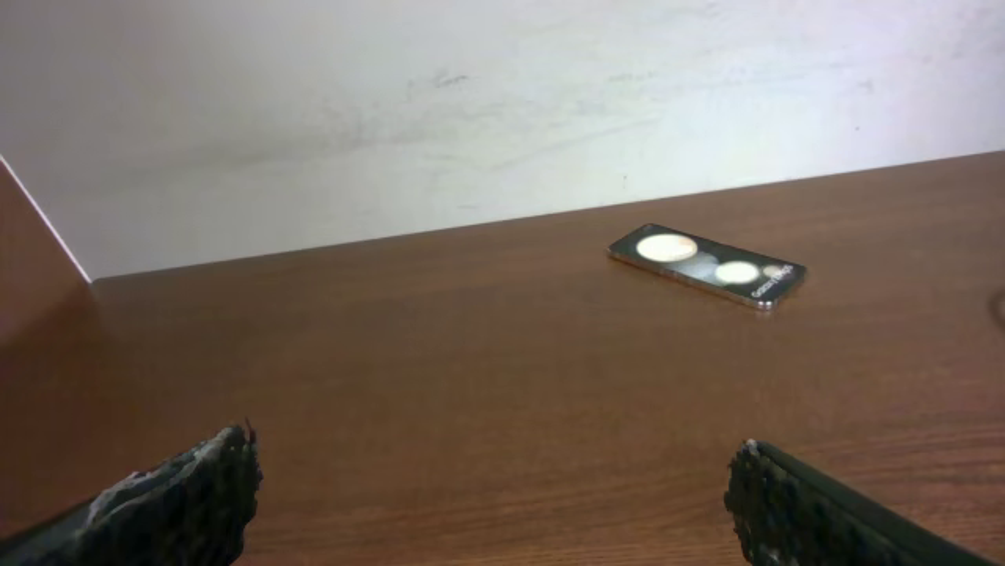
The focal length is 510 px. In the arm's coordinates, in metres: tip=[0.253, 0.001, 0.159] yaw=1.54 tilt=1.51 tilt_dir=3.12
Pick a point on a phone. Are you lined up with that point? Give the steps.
Phone: pixel (751, 277)
Where the gripper would land if lowered vertically: below the image
Offset right in the image ≈ 0.185 m
Offset up in the image ≈ 0.311 m
Image right, in the arm's axes = (cos(yaw), sin(yaw)) = (cos(1.54), sin(1.54)) = (0.031, 1.000)
Image up, in the arm's axes = (-sin(yaw), cos(yaw)) = (-1.000, 0.031)
Move = offset right × image right + offset up × image up = 0.185 × (0.031, 1.000) + 0.311 × (-1.000, 0.031) = (-0.305, 0.195) m
Target = tip + move = (0.253, 0.001) + (-0.305, 0.195) = (-0.052, 0.196) m
Length of the move = √((-0.305)² + 0.195²) = 0.362 m
Lined up (within 0.02 m)? 0.362 ≥ 0.02, so no
